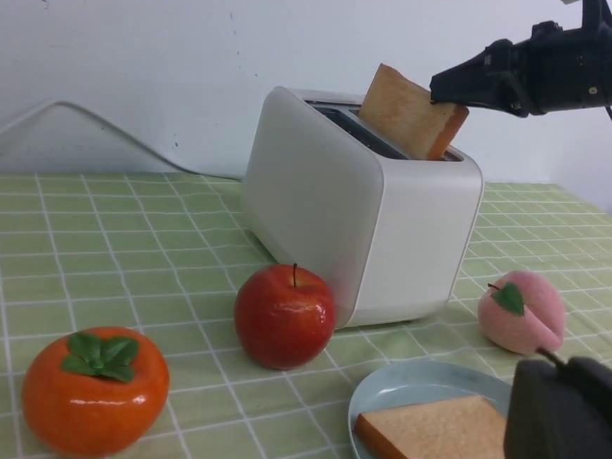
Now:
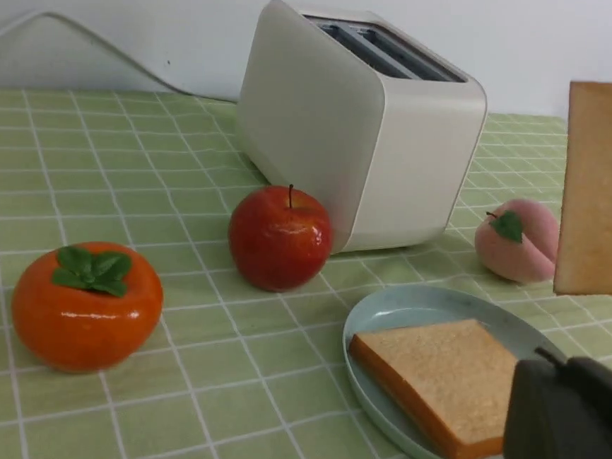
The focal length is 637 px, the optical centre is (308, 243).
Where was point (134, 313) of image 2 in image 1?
[141, 398]
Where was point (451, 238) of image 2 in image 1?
[454, 310]
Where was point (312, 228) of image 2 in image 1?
[316, 306]
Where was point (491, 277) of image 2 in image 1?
[495, 350]
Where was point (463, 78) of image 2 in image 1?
[459, 157]
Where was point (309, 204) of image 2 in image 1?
[312, 282]
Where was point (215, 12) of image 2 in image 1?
[220, 97]
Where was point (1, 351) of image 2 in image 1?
[10, 438]
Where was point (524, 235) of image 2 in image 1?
[526, 307]
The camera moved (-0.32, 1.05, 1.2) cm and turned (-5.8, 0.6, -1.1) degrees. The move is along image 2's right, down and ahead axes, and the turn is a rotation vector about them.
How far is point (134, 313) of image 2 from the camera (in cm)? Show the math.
In image 1: (141, 398)
Lens distortion: small
With the camera's turn undone = (141, 398) rotated by (5.8, -0.6, 1.1) degrees = (135, 328)
Disparity in y = 328 - 313 = 15 px
Pixels from centre = 328 - 243 = 85 px
Depth = (focal length * move down - pixels from centre * move ahead) / disparity = (637 * 1.05 - 85 * 1.2) / 15 = (668.85 - 102) / 15 = 566.85 / 15 = 37.8 cm
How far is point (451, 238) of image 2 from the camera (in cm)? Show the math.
In image 1: (454, 310)
Lens distortion: small
With the camera's turn undone = (454, 310) rotated by (5.8, -0.6, 1.1) degrees = (445, 248)
Disparity in y = 248 - 238 = 10 px
Pixels from centre = 248 - 243 = 5 px
Depth = (focal length * move down - pixels from centre * move ahead) / disparity = (637 * 1.05 - 5 * 1.2) / 10 = (668.85 - 6) / 10 = 662.85 / 10 = 66.3 cm
